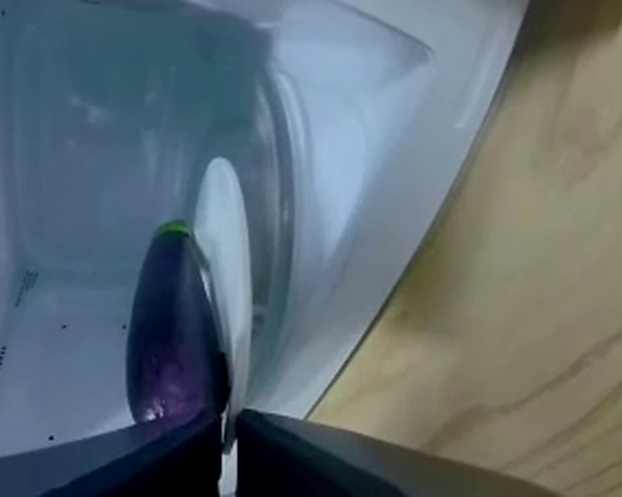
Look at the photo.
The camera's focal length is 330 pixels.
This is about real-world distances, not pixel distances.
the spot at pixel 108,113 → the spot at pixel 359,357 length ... 27.6 centimetres
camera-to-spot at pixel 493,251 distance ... 12.1 centimetres
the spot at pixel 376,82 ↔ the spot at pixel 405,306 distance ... 9.7 centimetres
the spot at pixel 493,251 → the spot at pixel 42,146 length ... 33.0 centimetres
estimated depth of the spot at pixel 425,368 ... 14.4 centimetres
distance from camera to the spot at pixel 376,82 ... 10.2 centimetres
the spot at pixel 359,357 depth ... 17.8 centimetres
